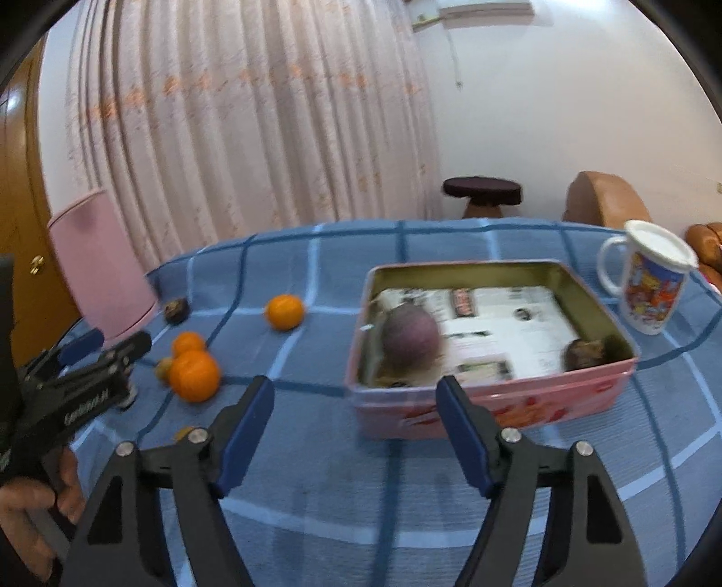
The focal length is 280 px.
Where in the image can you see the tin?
[496,407]

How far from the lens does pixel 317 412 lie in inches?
7.40

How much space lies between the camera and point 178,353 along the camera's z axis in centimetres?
23.4

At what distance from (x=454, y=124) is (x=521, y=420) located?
2585 mm

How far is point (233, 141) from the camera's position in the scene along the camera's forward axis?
97.1cm

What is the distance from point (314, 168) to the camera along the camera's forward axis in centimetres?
124.2

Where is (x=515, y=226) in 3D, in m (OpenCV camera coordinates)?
(0.195, -0.099, 0.281)

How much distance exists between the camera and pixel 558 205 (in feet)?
5.721

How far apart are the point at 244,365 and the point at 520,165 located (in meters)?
2.507

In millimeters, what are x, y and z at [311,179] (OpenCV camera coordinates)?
(-207, -653, 1271)

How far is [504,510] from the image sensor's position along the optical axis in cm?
4.3

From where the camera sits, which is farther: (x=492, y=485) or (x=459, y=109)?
(x=459, y=109)

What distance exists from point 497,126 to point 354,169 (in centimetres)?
139.8

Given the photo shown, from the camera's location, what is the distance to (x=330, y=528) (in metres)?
0.116

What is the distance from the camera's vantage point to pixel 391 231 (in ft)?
1.047

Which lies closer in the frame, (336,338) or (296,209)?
(336,338)

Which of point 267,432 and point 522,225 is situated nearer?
point 267,432

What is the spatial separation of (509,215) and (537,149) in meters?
0.682
